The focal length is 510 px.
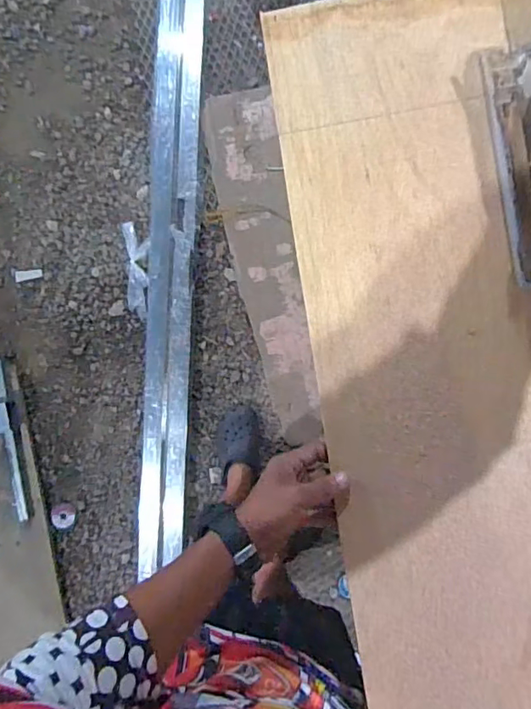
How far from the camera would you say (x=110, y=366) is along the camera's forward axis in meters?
1.40

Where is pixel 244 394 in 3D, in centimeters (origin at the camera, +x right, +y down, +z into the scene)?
(-5.5, 10.5, 136.8)

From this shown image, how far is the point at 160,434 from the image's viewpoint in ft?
4.36

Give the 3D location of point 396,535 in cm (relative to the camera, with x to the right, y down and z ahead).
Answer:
(13.8, 19.0, 54.9)

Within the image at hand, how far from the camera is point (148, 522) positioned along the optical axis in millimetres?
1323

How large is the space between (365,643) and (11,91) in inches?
58.57

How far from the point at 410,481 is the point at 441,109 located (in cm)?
39.0

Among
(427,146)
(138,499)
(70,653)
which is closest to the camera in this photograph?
(70,653)

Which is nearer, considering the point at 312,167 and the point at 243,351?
the point at 312,167

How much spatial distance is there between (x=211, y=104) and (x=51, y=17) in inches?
21.33

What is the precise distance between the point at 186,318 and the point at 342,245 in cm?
84.6

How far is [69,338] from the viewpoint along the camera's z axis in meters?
1.36

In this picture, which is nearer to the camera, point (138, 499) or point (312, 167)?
point (312, 167)

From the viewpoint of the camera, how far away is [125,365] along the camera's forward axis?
4.603 feet

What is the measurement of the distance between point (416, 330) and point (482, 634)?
1.070ft

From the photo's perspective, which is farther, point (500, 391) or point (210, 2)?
point (210, 2)

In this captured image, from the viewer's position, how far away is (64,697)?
1.193 ft

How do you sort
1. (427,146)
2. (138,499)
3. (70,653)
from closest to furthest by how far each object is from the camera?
(70,653), (427,146), (138,499)

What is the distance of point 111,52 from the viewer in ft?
4.30

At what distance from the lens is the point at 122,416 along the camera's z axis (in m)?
1.42

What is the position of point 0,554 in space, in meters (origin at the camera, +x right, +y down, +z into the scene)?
(-0.684, 0.514, 1.335)

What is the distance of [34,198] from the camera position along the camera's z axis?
1322mm

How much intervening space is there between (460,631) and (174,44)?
1423 mm
